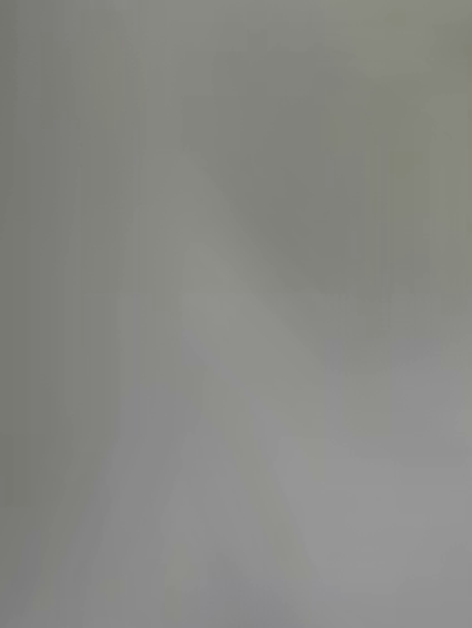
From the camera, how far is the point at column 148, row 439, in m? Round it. 0.38 m.
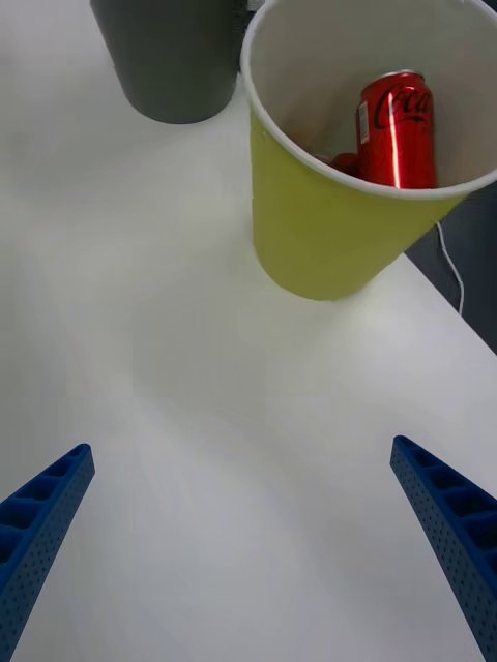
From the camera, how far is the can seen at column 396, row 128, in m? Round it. 0.34 m.
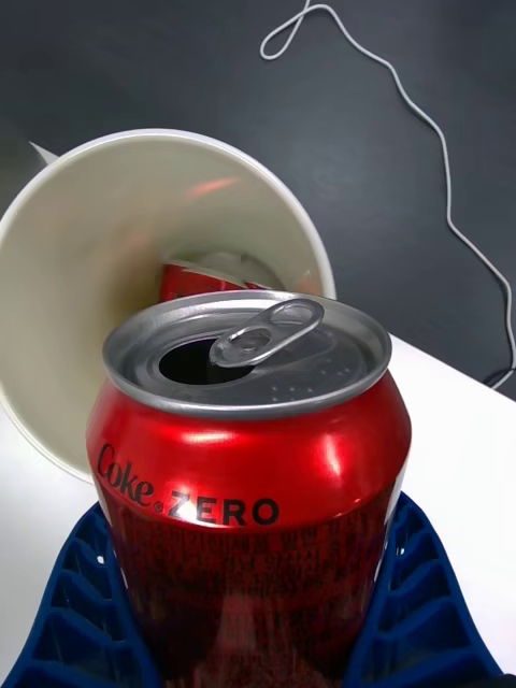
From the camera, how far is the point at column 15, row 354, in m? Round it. 0.27 m.
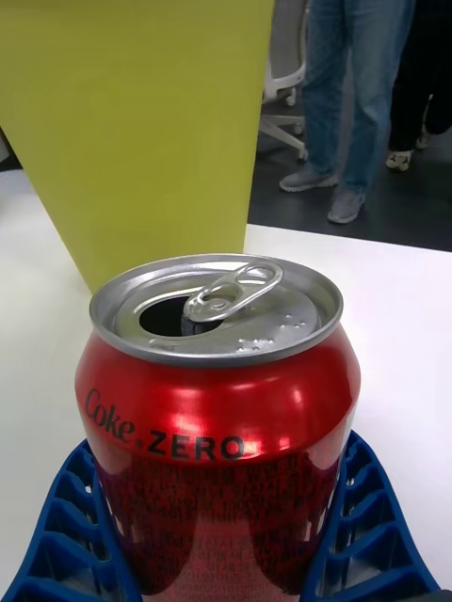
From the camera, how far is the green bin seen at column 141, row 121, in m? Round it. 0.20 m.
